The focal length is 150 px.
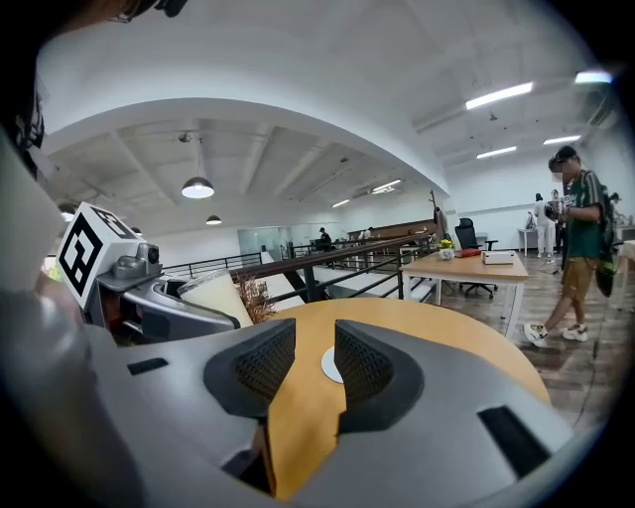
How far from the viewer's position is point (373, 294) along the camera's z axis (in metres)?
2.78

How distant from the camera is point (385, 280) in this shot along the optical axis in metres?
1.53

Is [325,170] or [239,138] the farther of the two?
[325,170]

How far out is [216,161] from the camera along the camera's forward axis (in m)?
3.26

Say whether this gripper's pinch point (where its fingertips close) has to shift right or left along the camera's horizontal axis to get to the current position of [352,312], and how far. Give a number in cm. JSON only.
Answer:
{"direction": "right", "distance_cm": 17.2}

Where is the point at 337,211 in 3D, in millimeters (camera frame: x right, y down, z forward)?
(952, -1636, 6406)

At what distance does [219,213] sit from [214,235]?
84.7cm

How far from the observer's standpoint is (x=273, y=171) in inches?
173.76

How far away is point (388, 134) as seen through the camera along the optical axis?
1.77 metres

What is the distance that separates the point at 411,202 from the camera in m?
5.47

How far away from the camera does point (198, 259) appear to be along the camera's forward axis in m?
4.67

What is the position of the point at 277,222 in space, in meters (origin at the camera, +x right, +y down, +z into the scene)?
(-1.572, -1.085, 5.971)

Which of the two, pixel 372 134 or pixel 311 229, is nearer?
pixel 372 134

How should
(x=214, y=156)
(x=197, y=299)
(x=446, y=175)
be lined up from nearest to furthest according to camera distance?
(x=197, y=299), (x=214, y=156), (x=446, y=175)

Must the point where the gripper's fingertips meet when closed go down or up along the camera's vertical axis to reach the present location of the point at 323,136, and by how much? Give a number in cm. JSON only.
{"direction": "up", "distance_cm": 119.1}

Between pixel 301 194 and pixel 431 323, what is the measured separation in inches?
245.01

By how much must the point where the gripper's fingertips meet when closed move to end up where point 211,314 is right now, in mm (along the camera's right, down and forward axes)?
(-77, -1, -4)

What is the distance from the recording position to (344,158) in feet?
10.04

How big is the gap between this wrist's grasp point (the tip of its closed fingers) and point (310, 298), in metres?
0.98

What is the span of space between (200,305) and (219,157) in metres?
4.55

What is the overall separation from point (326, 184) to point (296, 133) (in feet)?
8.70

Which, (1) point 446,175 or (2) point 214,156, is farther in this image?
(1) point 446,175

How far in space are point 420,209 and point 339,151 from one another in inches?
158.01

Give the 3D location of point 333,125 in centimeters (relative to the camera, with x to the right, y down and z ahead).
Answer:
(16.7, -115.1, 116.3)

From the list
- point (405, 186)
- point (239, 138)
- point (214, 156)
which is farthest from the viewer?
point (405, 186)

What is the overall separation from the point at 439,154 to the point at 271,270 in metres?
5.76

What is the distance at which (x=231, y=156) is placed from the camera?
3.24 m
